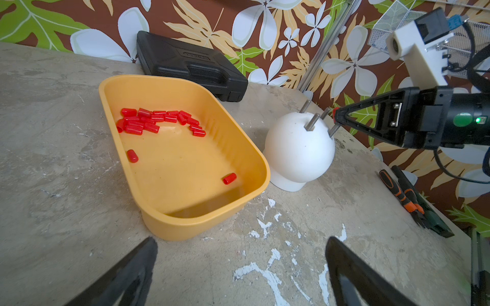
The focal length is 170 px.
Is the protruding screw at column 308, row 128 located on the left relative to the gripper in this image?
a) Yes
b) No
b
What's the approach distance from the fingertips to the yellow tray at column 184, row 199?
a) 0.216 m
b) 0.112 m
b
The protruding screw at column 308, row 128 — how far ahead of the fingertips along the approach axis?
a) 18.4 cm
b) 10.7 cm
a
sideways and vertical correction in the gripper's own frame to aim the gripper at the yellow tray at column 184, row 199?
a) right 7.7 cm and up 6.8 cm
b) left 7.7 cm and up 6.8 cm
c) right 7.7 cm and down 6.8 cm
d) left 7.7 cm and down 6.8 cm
d
